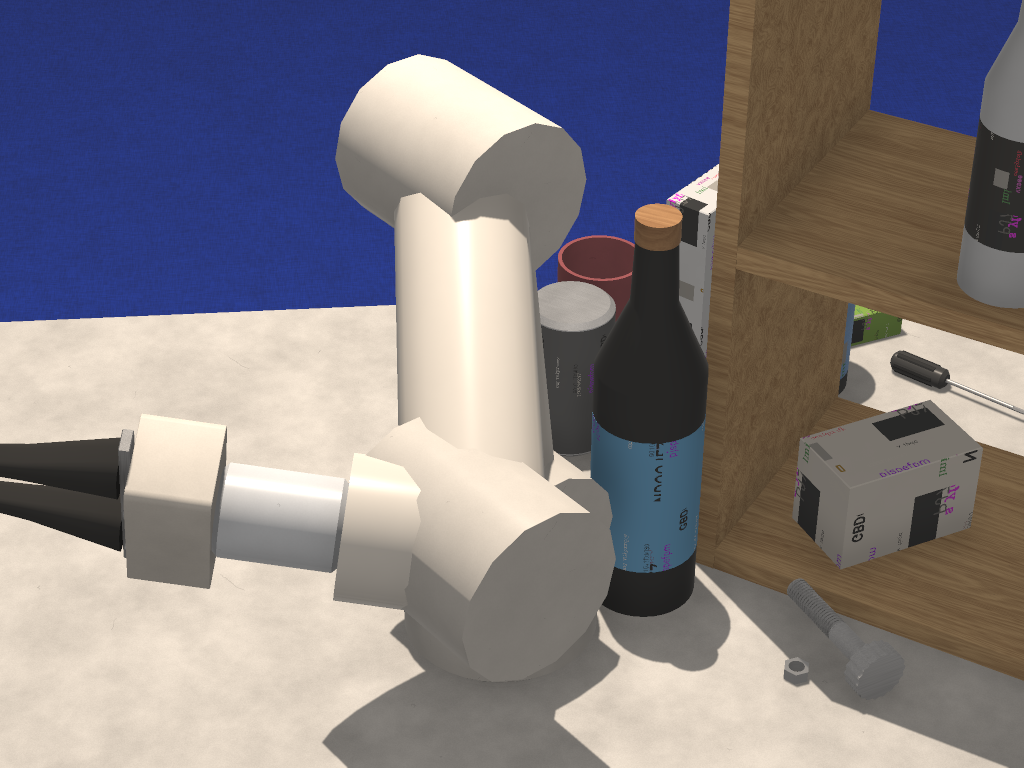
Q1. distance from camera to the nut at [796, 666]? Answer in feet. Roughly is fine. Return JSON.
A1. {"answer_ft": 5}

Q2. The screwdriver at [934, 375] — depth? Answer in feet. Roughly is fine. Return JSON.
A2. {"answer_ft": 6}

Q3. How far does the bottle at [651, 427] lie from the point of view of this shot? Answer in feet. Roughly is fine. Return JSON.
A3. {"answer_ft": 5}

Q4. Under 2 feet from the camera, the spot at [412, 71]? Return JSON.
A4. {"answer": false}

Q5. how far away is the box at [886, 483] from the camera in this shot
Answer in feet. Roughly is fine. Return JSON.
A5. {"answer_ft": 5}

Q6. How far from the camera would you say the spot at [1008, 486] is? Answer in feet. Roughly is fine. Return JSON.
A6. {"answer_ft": 5}

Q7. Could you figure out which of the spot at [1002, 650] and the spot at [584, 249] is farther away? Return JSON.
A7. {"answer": "spot at [584, 249]"}

